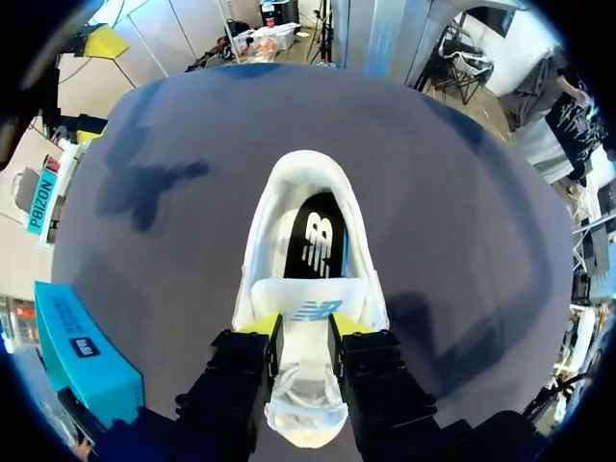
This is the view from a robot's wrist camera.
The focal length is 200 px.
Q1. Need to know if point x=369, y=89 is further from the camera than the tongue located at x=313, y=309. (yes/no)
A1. yes

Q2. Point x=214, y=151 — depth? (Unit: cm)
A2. 26.4 cm

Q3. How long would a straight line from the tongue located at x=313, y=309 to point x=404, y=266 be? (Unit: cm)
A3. 14.7 cm

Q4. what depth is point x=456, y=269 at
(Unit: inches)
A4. 8.2 in

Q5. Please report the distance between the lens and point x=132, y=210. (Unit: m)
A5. 0.255 m

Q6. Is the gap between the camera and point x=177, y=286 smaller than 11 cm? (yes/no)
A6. no

